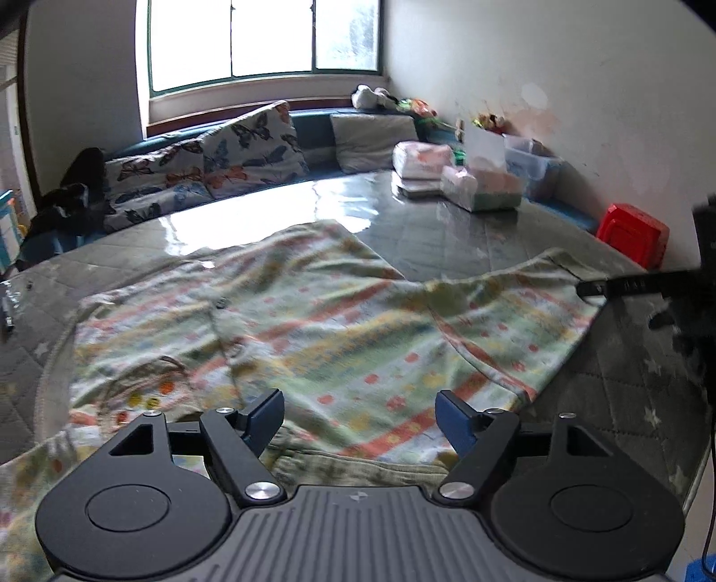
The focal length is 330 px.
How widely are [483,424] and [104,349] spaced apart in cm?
30.8

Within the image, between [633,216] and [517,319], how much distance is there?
1275 mm

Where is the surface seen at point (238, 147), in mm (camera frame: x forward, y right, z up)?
(1588, -676, 926)

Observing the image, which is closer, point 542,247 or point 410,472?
point 410,472

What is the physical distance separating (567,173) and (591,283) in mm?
1681

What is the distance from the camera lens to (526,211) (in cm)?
51.5

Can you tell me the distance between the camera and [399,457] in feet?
0.564

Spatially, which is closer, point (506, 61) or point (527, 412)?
point (527, 412)

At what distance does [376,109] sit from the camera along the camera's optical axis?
1.998m

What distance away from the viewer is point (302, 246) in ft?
1.198

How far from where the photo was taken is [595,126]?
121.3cm

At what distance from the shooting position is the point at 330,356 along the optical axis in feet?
0.787

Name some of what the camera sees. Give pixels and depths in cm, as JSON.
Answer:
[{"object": "quilted grey table", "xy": [492, 233], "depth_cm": 43.0}]

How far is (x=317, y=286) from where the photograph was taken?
0.314 meters

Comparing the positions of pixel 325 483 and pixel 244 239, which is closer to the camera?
pixel 325 483

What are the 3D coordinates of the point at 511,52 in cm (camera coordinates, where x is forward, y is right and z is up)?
(142.3, 93.2, 162.8)

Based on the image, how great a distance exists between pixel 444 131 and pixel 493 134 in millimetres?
1865

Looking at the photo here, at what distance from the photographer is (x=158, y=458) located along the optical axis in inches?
2.47
